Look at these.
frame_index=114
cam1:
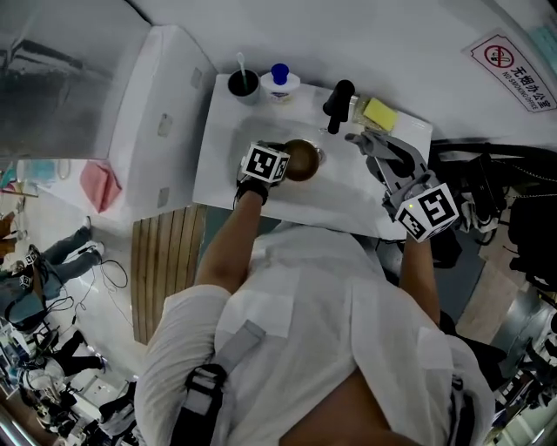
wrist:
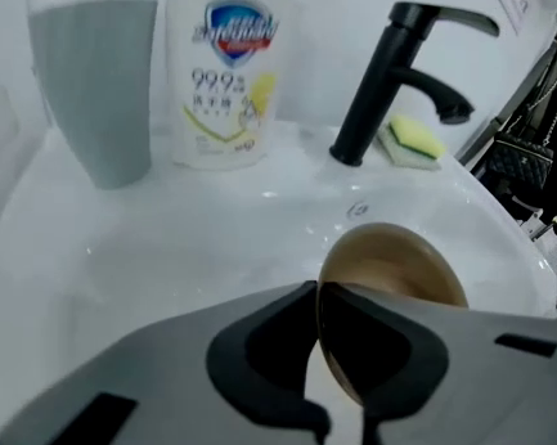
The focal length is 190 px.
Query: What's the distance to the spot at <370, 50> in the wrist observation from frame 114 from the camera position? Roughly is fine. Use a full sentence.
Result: The camera is separated from the spot at <370, 50> in the wrist observation from frame 114 by 180mm.
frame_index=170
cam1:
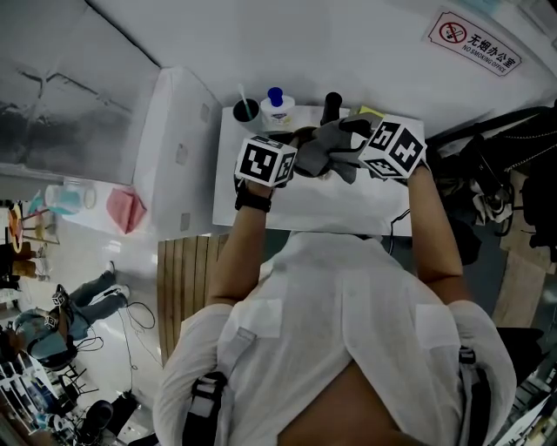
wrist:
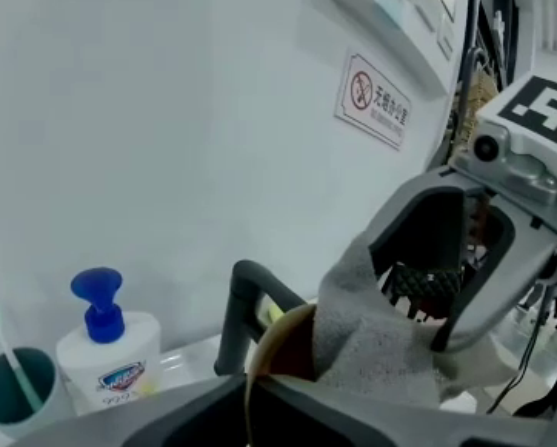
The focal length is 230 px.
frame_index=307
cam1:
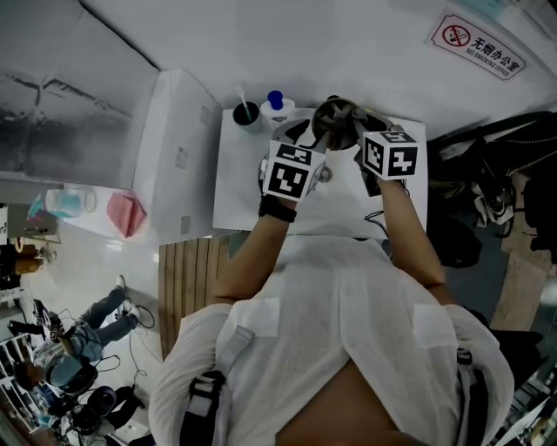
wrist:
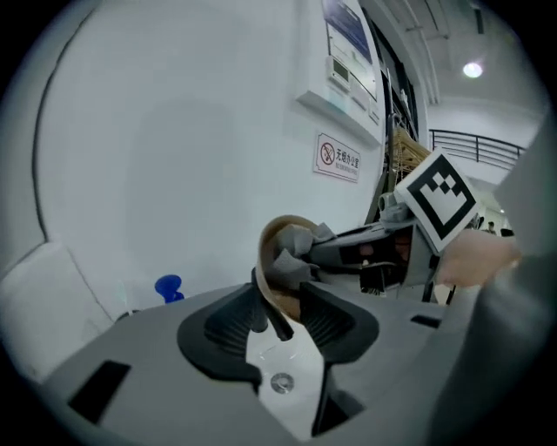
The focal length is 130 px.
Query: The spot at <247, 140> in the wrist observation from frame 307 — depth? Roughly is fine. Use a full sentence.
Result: Looking through the camera, the spot at <247, 140> in the wrist observation from frame 307 is about 238mm away.
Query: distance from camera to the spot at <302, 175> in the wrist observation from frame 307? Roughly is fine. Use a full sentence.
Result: The estimated depth of the spot at <302, 175> in the wrist observation from frame 307 from the camera is 328mm.
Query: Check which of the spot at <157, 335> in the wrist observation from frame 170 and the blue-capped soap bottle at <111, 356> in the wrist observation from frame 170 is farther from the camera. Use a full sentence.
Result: Given the spot at <157, 335> in the wrist observation from frame 170 and the blue-capped soap bottle at <111, 356> in the wrist observation from frame 170, the farther one from the lens is the spot at <157, 335> in the wrist observation from frame 170.
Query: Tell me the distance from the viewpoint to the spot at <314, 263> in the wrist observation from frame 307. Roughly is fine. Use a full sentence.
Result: Seen from the camera, the spot at <314, 263> in the wrist observation from frame 307 lies at a depth of 143mm.
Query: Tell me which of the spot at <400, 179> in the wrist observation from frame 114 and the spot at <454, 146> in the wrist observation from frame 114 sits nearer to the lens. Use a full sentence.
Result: Of the two, the spot at <400, 179> in the wrist observation from frame 114 and the spot at <454, 146> in the wrist observation from frame 114, the one nearest the camera is the spot at <400, 179> in the wrist observation from frame 114.
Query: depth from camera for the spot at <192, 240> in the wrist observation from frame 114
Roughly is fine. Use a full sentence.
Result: The spot at <192, 240> in the wrist observation from frame 114 appears at a camera distance of 155mm.
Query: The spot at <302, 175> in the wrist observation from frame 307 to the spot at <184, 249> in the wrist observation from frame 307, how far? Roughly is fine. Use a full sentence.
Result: The spot at <184, 249> in the wrist observation from frame 307 lies at a distance from the spot at <302, 175> in the wrist observation from frame 307 of about 323mm.
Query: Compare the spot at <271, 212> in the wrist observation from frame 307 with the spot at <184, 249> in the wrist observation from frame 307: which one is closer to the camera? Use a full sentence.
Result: Of the spot at <271, 212> in the wrist observation from frame 307 and the spot at <184, 249> in the wrist observation from frame 307, the camera is closer to the spot at <184, 249> in the wrist observation from frame 307.
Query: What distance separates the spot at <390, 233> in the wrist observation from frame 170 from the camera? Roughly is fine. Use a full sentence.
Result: The depth of the spot at <390, 233> in the wrist observation from frame 170 is 146mm.
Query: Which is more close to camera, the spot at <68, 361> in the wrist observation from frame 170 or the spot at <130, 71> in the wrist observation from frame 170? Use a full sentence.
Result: Between the spot at <130, 71> in the wrist observation from frame 170 and the spot at <68, 361> in the wrist observation from frame 170, the nearer to the camera turns out to be the spot at <68, 361> in the wrist observation from frame 170.
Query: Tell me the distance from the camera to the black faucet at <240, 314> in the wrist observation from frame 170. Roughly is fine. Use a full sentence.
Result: Measured from the camera, the black faucet at <240, 314> in the wrist observation from frame 170 is 235mm away.
